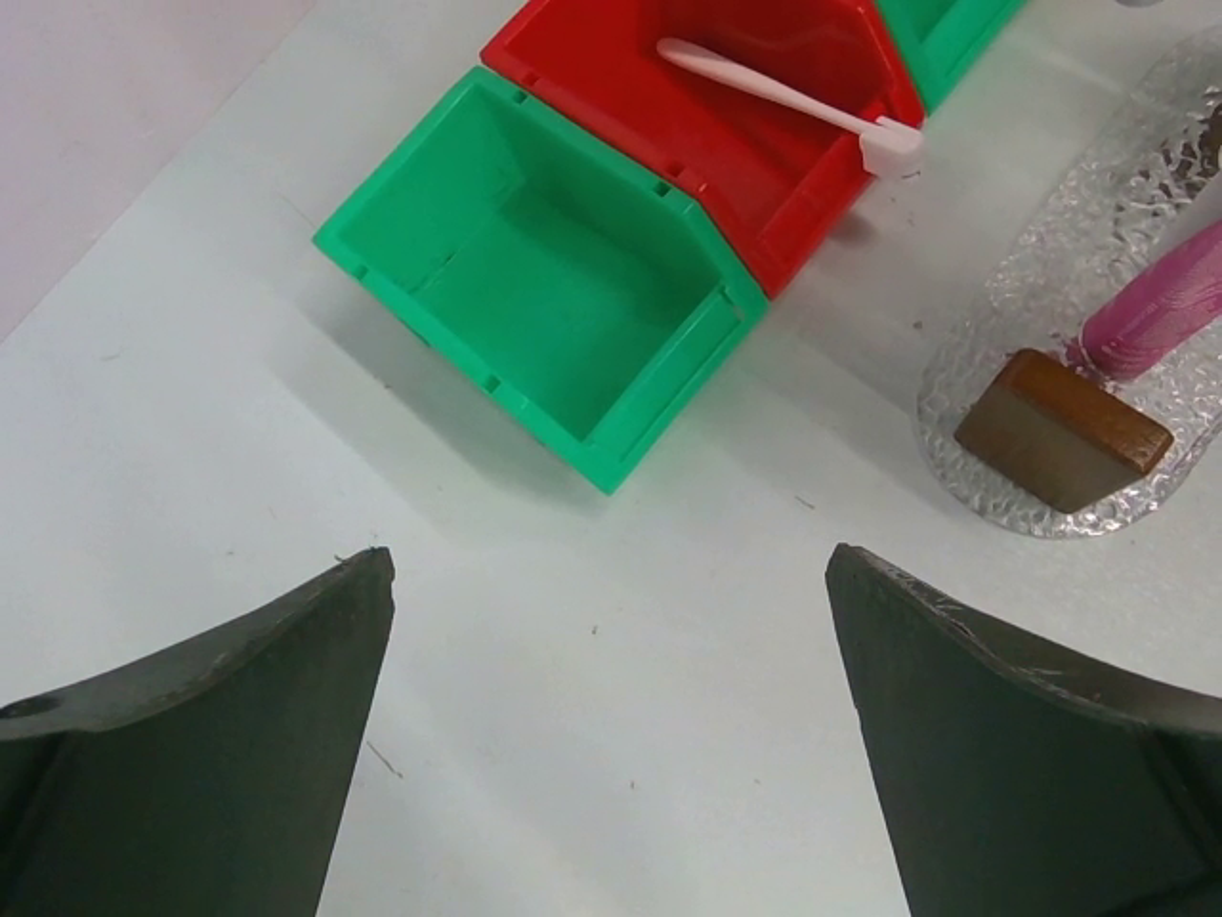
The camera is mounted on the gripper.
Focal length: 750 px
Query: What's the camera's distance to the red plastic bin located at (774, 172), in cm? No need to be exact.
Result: ~40cm.
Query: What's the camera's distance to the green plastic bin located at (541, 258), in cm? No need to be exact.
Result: ~42cm.
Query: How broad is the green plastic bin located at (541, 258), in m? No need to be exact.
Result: ~0.12m.
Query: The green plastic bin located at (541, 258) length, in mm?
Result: ~187mm.
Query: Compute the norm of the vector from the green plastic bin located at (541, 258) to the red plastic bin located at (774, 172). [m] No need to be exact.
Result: ~0.14m.
